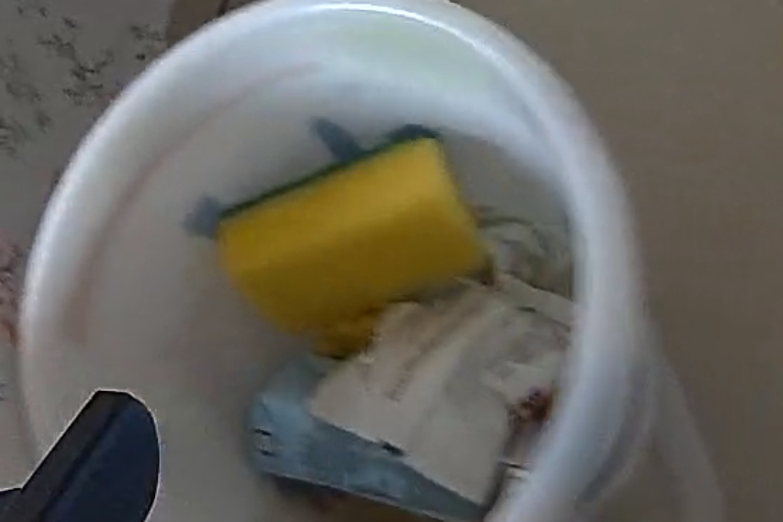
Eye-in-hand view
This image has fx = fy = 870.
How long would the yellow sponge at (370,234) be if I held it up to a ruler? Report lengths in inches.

Approx. 3.5 inches.

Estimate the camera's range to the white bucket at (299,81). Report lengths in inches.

Approx. 11.2 inches.

